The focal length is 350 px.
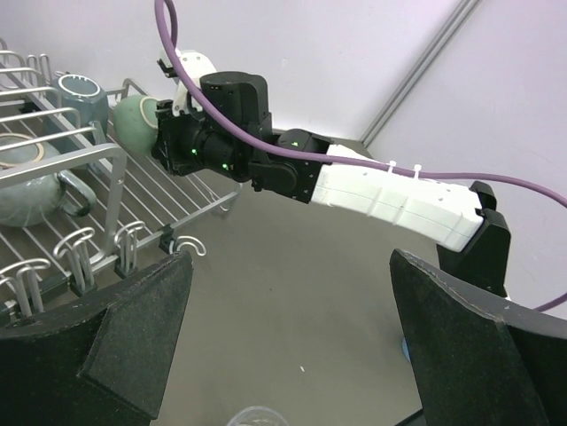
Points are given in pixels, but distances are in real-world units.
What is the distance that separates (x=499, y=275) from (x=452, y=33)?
2.642 ft

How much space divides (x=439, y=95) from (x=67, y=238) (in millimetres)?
967

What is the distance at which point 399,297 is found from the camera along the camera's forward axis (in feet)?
0.45

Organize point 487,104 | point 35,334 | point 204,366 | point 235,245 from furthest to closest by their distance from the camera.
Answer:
point 487,104 > point 235,245 > point 204,366 > point 35,334

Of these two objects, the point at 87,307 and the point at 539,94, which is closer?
the point at 87,307

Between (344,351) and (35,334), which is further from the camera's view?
(344,351)

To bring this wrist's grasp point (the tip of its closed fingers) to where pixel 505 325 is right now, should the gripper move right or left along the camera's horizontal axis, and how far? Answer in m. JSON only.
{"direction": "right", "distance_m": 0.044}

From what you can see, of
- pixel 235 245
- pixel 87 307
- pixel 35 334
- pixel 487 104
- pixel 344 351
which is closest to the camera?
pixel 35 334

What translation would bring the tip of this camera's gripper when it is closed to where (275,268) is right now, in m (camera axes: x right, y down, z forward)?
(-0.024, 0.076, 0.456)

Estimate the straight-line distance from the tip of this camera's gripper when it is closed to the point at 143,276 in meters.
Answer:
0.06

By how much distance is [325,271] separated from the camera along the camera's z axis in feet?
2.16

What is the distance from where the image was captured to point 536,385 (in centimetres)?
6.1

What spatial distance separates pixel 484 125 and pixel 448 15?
0.31 metres

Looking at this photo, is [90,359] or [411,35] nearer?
[90,359]

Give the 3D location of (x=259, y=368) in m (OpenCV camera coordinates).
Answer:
(-0.040, 0.213, 0.473)

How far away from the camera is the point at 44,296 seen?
0.34 meters

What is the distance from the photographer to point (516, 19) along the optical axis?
0.81 meters

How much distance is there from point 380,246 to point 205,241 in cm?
41.4

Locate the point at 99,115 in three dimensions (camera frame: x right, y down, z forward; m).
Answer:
(-0.255, -0.132, 0.465)

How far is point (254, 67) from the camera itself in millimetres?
792

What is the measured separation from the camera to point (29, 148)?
381 mm

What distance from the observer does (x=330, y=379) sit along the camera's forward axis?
51.1cm

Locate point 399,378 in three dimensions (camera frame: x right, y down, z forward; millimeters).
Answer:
(184, 273, 570)

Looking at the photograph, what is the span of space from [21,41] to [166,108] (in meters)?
0.35

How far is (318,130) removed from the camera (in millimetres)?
1047

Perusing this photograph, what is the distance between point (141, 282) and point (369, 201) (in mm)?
314

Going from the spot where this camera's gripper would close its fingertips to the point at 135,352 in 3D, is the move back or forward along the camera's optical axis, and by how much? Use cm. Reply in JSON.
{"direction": "back", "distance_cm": 5.3}
